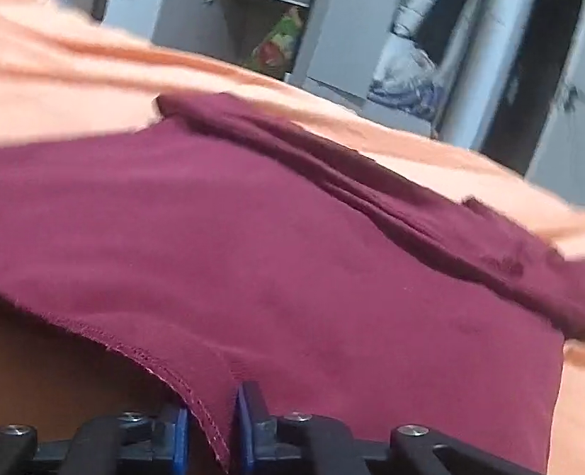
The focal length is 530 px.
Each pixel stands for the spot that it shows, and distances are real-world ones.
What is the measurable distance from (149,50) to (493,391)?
2.647ft

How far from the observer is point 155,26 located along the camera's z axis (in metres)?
3.060

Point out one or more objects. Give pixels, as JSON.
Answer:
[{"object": "shirt", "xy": [243, 262]}, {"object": "hem", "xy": [139, 355]}]

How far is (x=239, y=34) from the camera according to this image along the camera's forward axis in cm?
388.5

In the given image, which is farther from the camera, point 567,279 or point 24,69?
point 24,69

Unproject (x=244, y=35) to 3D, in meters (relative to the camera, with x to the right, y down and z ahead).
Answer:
(-0.336, -1.593, 3.932)

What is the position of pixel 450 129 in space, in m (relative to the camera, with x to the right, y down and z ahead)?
(0.951, -0.637, 3.005)

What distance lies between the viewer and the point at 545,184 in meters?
2.421

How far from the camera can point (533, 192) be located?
0.866 m

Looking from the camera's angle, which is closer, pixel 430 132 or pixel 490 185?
pixel 490 185

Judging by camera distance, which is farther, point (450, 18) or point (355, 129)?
point (450, 18)

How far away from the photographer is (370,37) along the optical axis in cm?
303.3

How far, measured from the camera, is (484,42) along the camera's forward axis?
2818mm

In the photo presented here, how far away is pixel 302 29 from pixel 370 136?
2256 mm

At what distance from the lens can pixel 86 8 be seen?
2.210 m

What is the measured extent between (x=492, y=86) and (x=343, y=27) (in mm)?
965

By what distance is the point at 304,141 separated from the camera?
0.519m

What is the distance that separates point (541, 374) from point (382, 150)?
1.759 ft
